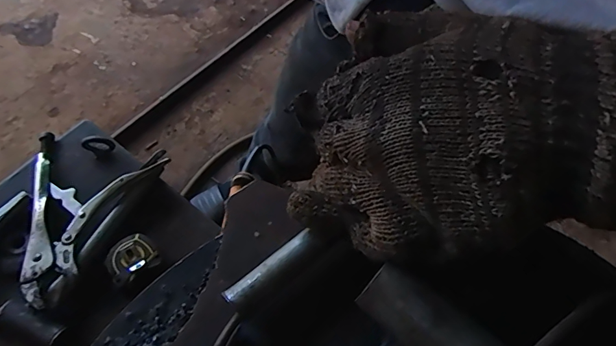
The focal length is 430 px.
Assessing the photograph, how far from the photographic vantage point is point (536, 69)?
17.8cm

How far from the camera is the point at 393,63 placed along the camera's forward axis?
0.201m

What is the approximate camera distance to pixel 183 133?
1.239 metres

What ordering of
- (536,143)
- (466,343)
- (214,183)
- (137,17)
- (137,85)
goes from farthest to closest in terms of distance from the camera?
(137,17)
(137,85)
(214,183)
(466,343)
(536,143)

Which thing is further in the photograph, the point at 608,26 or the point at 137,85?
the point at 137,85

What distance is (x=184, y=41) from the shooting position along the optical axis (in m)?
1.404

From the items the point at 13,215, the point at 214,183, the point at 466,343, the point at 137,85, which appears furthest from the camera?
the point at 137,85

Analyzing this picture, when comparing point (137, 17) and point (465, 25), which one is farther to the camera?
point (137, 17)

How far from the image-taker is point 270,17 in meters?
1.466

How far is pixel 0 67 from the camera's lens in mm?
1348

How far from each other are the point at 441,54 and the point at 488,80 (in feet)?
0.078

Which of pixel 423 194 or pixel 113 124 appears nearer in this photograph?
pixel 423 194

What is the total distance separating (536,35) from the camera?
0.186 metres

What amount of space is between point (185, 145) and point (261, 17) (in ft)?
1.864

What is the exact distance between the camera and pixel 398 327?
7.86 inches

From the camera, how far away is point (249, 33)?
1.412 metres

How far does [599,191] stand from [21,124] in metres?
1.402

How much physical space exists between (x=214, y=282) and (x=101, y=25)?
1489 millimetres

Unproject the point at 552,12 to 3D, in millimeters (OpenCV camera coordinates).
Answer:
(113, -74, 197)

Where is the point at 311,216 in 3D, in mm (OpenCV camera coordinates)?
(2, 22, 225)

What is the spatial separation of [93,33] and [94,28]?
2.3cm

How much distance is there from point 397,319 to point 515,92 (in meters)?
0.113

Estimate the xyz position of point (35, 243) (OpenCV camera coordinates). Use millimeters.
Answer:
(-318, 83, 511)
